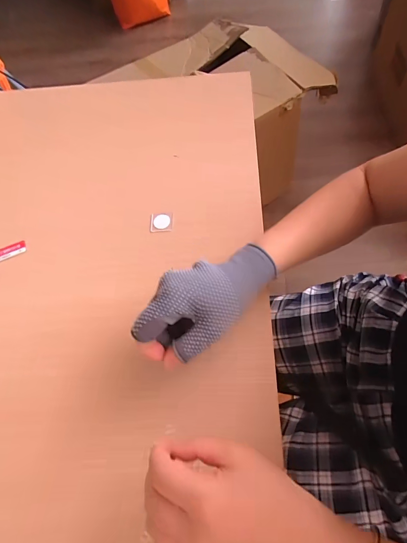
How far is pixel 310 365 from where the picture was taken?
0.546 metres

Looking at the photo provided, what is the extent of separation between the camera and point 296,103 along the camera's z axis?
872mm

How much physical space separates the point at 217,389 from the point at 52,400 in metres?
0.182

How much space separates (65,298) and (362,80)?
1532 millimetres

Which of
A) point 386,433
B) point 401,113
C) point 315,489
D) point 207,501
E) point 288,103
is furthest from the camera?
point 401,113

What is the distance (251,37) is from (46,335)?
96.0 centimetres

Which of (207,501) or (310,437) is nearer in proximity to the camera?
(207,501)

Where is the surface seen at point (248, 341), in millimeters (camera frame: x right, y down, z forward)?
(54, 78, 382)

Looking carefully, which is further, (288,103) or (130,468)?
(288,103)

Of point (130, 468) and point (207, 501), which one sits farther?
point (130, 468)

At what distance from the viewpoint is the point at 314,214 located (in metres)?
0.362

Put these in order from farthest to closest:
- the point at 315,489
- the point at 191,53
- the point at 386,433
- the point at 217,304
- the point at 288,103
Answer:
the point at 191,53
the point at 288,103
the point at 315,489
the point at 386,433
the point at 217,304

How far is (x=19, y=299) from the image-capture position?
0.457 m

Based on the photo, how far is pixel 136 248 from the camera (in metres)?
0.461

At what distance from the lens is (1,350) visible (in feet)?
1.432

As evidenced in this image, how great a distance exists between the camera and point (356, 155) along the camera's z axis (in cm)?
130.0

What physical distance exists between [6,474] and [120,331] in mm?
170

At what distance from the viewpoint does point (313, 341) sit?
1.773 feet

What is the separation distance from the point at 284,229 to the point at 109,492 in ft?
1.035

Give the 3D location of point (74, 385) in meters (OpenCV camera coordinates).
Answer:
(-0.139, 0.124, 0.403)

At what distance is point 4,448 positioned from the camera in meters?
0.391

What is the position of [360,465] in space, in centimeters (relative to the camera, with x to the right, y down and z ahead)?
(21.9, 26.5, 45.2)

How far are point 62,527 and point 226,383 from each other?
7.67 inches
